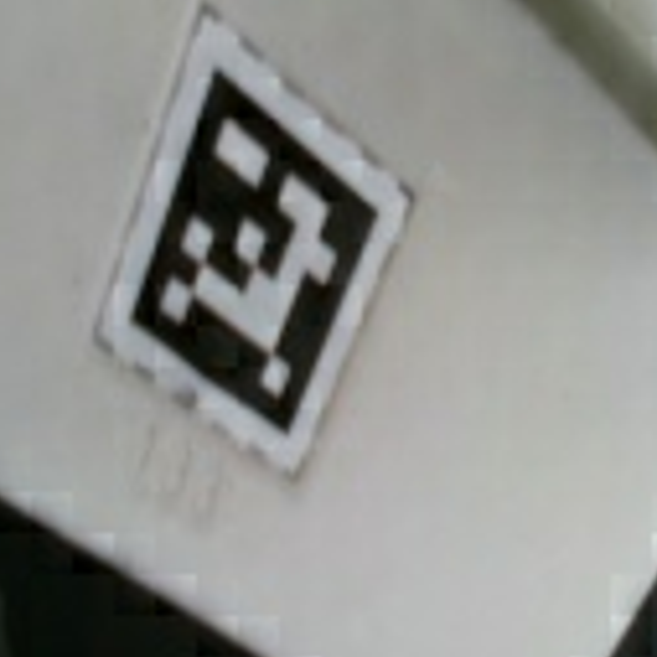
Distance of the spot at pixel column 468, row 173 from the lens? Measure in mm. Format: JSON
Answer:
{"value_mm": 84}
Estimate depth: the spot at pixel column 271, row 416. Measure in mm. Format: JSON
Answer:
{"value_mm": 92}
please estimate depth for the spot at pixel column 530, row 607
Measure in mm. Format: JSON
Answer:
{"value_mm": 103}
What is the Euclidean distance between the spot at pixel column 530, row 607 and the spot at pixel column 271, row 416? Measure in mm. Format: JSON
Answer:
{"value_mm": 36}
